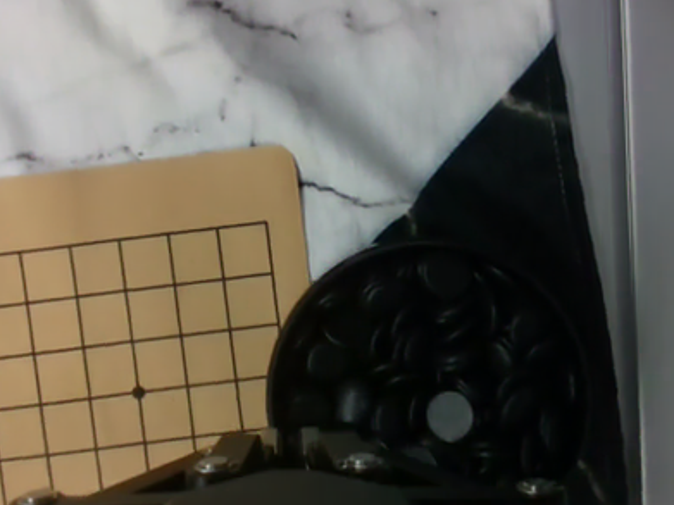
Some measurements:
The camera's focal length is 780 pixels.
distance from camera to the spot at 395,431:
327 mm
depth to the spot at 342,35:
347 mm
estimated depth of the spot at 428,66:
349 mm
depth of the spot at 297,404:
323 mm
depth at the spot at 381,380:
325 mm
